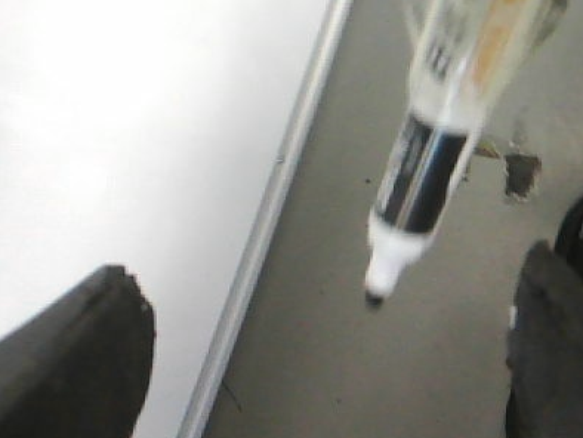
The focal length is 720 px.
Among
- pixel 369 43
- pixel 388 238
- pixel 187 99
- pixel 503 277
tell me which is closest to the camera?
pixel 388 238

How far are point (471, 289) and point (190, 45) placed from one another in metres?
0.766

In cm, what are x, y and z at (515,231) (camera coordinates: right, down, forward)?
(32.8, 1.9, 105.3)

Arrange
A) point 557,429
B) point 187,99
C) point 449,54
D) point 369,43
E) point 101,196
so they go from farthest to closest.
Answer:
point 369,43, point 187,99, point 101,196, point 449,54, point 557,429

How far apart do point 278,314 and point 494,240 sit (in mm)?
341

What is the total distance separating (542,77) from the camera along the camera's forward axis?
107.0 cm

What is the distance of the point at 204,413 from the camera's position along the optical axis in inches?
18.00

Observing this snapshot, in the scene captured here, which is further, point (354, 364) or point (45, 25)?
point (354, 364)

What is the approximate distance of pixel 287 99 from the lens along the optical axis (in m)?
0.450

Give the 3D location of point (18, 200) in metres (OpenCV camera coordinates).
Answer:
(-0.124, -0.009, 0.341)

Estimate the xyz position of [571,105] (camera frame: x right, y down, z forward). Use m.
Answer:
(0.418, -0.168, 1.056)

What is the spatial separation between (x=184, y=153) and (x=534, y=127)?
791 millimetres

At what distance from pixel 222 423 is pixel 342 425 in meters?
0.179

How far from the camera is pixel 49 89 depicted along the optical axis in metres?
0.339

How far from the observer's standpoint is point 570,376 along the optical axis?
3.81 inches

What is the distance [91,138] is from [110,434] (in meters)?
0.271

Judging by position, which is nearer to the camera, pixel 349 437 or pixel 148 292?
pixel 148 292

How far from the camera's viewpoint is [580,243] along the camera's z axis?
932 mm

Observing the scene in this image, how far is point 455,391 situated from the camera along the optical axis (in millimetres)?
1045

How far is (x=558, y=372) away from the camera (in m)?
0.101

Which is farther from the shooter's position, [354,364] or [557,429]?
[354,364]

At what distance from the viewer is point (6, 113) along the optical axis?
327 millimetres
